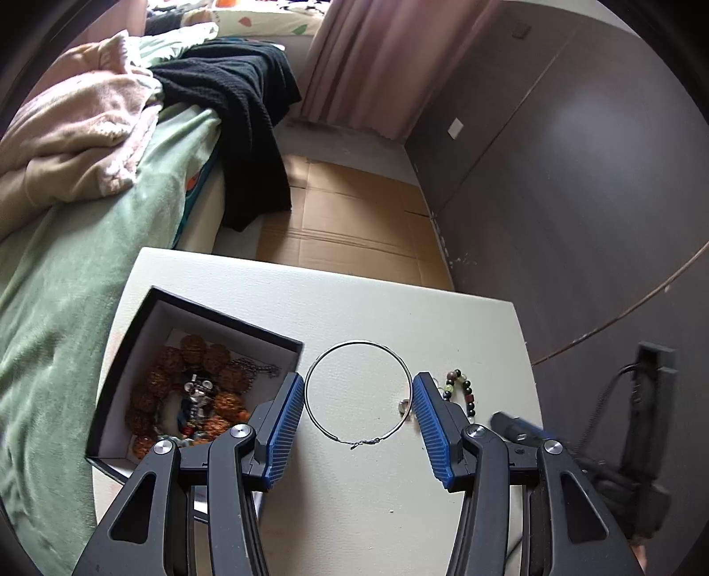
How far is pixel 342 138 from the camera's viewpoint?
4.077 ft

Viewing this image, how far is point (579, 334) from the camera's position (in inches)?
18.60

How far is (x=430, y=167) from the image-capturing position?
3.767 ft

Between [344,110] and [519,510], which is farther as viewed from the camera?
[344,110]

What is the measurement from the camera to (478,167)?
0.835 m

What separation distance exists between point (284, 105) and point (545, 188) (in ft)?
3.022

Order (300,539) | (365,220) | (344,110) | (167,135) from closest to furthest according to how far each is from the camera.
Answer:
(300,539), (167,135), (365,220), (344,110)

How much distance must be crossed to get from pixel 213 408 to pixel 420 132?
155.4 cm

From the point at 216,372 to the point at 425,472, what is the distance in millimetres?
176

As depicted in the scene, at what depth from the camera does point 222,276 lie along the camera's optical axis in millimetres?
211

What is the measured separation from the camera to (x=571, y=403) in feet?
1.511

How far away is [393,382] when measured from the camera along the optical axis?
0.722 ft

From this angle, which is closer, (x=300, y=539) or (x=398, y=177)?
(x=300, y=539)

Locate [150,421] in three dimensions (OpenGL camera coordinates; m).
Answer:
(-0.129, -0.071, -0.123)

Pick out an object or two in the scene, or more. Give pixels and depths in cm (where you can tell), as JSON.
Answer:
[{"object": "white desk", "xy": [443, 319], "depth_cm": 27.1}, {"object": "black box", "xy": [133, 355], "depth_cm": 11.9}, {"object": "wire hoop", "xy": [356, 343]}]

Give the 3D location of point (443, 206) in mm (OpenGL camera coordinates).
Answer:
(364, 427, -1048)

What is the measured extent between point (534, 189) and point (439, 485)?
30.90 inches

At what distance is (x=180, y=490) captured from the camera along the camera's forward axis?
5.0cm
